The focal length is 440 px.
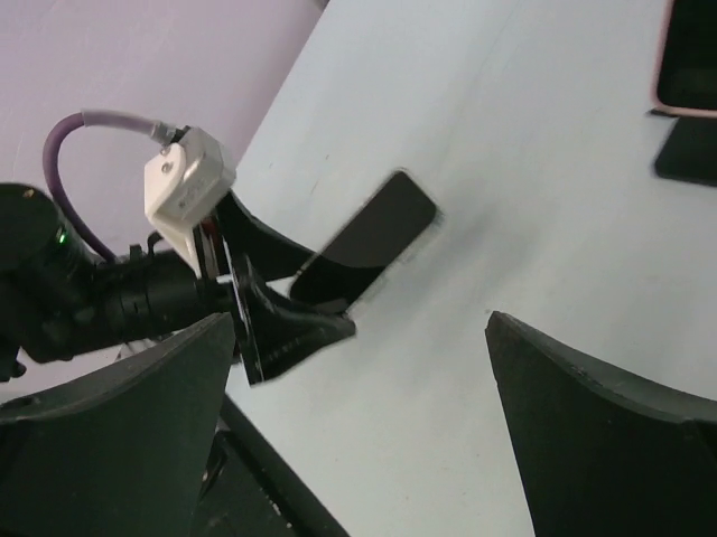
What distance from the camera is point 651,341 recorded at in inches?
12.62

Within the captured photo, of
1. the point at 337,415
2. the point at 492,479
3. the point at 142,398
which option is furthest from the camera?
the point at 337,415

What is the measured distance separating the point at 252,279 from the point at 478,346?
23.5 centimetres

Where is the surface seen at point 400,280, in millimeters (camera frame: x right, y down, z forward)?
(41, 9, 485)

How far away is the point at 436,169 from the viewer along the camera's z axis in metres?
0.512

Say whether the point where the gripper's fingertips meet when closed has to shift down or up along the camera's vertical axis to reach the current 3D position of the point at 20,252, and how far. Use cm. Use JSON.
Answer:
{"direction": "up", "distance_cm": 2.6}

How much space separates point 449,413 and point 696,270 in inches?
8.87

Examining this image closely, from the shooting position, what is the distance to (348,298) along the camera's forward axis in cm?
33.5

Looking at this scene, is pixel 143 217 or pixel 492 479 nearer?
pixel 492 479

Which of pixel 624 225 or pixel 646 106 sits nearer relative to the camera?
pixel 624 225

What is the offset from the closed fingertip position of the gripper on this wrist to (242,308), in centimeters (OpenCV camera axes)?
(-7.1, 0.5, 11.2)

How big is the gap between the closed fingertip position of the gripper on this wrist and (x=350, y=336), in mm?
192

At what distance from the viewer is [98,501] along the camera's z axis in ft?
0.245

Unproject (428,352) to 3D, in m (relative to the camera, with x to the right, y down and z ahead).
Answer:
(0.064, 0.080, 0.432)

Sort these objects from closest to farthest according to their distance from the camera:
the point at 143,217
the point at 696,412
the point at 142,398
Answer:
the point at 696,412, the point at 142,398, the point at 143,217

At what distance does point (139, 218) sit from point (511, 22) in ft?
2.168

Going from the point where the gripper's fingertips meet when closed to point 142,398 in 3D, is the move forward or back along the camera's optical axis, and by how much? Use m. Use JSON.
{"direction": "back", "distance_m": 0.061}

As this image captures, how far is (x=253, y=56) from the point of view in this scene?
2.671 ft

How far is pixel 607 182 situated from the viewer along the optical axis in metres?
0.383

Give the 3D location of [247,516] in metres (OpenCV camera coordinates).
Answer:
(-0.132, 0.277, 0.492)

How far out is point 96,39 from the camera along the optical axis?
65.5 centimetres

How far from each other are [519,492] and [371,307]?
9.30 inches

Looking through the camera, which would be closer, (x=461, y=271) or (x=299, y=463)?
(x=461, y=271)

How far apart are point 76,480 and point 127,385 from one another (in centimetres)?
2.0

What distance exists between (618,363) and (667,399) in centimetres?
29.3

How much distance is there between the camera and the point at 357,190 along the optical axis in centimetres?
58.3

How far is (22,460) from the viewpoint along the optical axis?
0.058m
